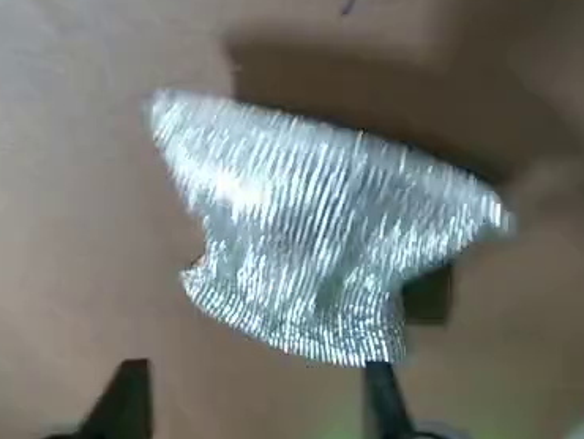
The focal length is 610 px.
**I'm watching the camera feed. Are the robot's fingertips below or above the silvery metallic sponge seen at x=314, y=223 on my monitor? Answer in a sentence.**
The robot's fingertips appear below the silvery metallic sponge seen at x=314, y=223 in the picture.

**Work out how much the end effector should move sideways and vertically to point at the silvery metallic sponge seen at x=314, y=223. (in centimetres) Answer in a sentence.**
Move 1.4 centimetres to the right and 4.1 centimetres up.

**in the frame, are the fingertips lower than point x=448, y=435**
No.

